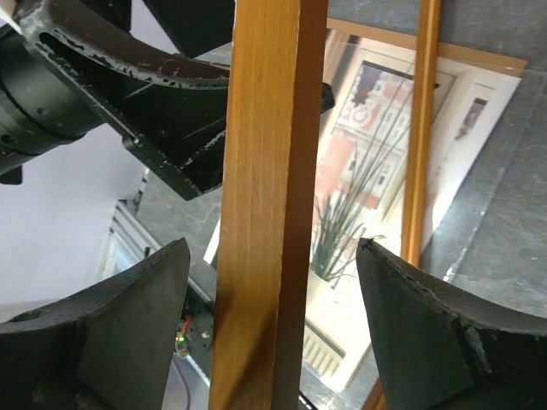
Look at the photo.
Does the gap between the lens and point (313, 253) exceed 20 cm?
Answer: Yes.
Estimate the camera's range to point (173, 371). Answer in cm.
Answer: 67.6 cm.
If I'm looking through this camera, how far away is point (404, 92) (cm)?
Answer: 40.7 cm.
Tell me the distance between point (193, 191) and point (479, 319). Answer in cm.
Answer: 13.7 cm.
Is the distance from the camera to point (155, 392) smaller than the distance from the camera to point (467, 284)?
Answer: Yes.
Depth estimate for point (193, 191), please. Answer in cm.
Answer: 17.9 cm.
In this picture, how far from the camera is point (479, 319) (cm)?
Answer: 7.1 cm.
